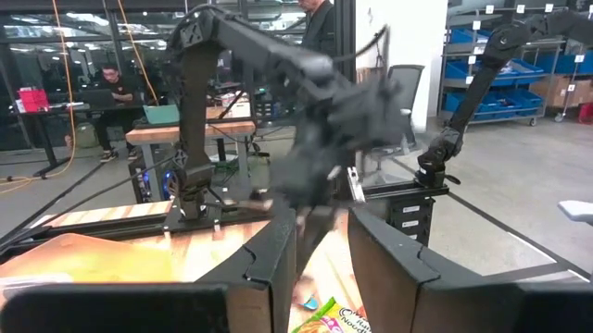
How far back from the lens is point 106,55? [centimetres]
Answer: Roughly 363 cm from the viewpoint.
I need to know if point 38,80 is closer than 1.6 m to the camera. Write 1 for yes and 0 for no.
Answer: 0
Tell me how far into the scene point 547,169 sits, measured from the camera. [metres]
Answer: Close to 3.18 m.
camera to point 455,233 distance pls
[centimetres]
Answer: Maybe 215 cm.
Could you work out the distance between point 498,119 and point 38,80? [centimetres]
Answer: 647 cm
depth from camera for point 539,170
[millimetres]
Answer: Estimated at 3162 mm.
